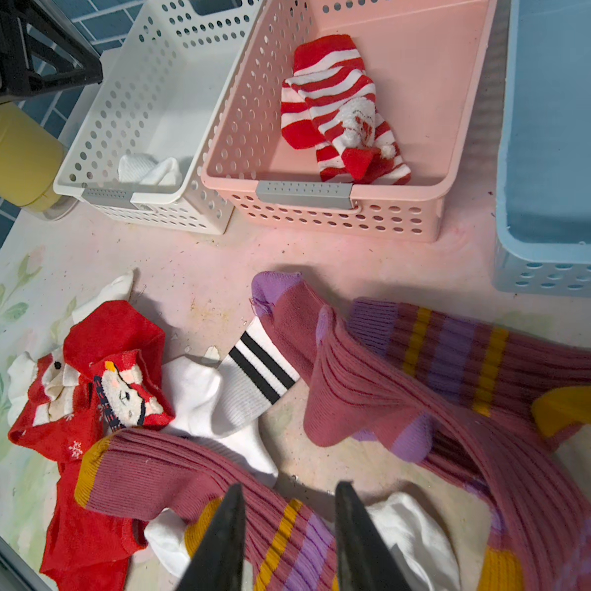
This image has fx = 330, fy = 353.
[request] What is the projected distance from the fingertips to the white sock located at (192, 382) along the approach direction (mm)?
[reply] That'd be 191 millimetres.
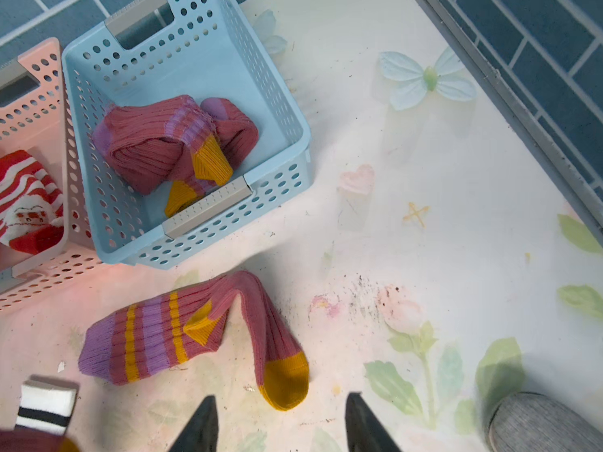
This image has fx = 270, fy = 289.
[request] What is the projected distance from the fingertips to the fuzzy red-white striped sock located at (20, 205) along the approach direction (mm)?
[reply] That'd be 242 millimetres.
